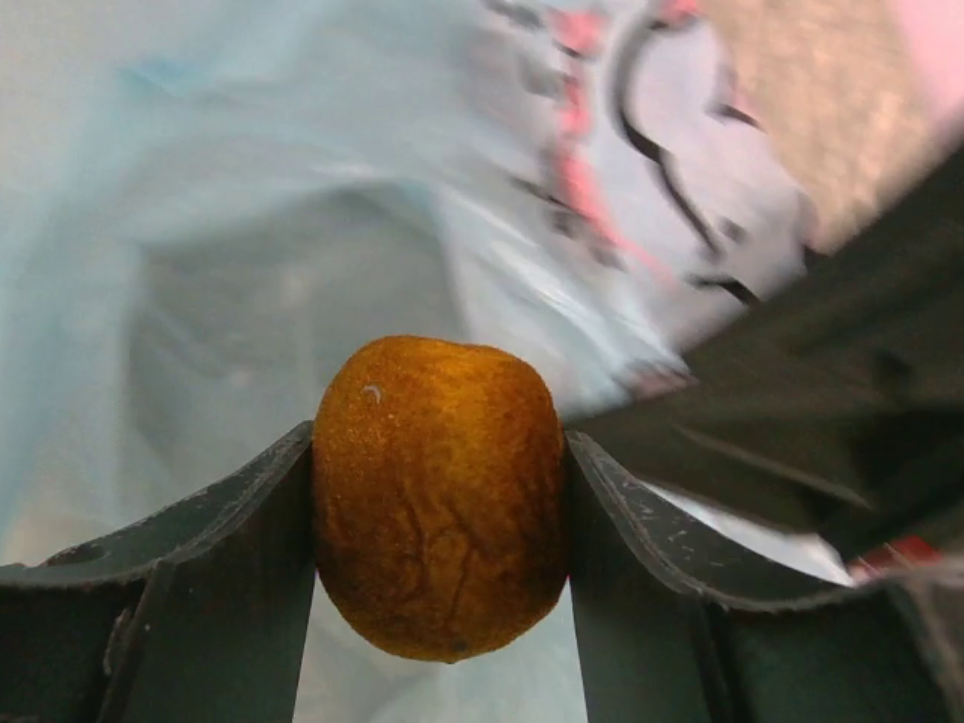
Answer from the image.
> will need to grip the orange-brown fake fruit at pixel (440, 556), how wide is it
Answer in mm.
46 mm
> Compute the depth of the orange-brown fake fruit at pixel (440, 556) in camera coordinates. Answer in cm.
11.2 cm
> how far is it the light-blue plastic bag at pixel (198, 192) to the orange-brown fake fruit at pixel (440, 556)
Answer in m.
0.166 m
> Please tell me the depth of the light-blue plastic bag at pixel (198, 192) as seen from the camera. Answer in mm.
218 mm
